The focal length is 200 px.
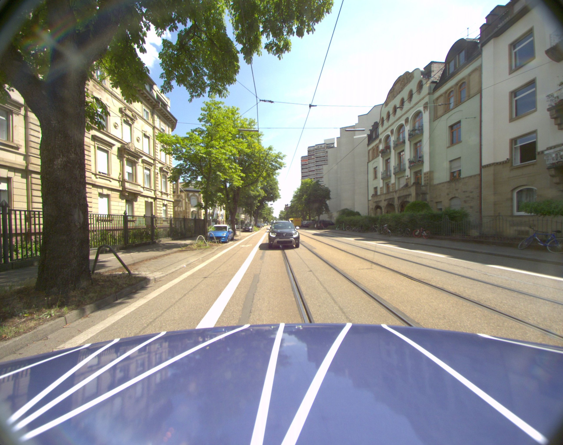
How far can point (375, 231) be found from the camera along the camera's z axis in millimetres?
24670

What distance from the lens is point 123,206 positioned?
19.0 m

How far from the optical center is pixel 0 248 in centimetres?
630

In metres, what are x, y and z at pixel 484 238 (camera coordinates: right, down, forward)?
(13.30, 0.93, 13.06)

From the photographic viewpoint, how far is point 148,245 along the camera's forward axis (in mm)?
13214

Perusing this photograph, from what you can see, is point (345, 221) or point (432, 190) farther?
point (345, 221)

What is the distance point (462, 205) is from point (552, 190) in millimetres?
6138

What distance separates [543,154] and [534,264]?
9.78 metres

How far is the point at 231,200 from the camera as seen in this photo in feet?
74.2

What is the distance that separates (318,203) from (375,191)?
55.0 ft

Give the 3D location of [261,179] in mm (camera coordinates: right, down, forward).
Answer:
(-2283, -4784, 21037)

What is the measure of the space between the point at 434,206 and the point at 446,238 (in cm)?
1018

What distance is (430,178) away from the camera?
70.5ft

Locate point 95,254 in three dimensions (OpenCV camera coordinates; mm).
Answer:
(-4789, 768, 5062)

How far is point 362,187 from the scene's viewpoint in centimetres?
4235

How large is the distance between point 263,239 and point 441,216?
1542 cm

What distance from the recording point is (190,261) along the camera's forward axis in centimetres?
891

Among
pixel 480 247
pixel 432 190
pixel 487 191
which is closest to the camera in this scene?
pixel 480 247

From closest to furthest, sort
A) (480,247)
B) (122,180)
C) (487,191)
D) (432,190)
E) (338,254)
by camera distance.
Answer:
(338,254) < (480,247) < (487,191) < (122,180) < (432,190)

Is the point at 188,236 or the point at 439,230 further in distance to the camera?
the point at 188,236

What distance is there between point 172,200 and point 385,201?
97.5 ft

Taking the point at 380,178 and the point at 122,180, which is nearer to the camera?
the point at 122,180

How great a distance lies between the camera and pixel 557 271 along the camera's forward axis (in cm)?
639
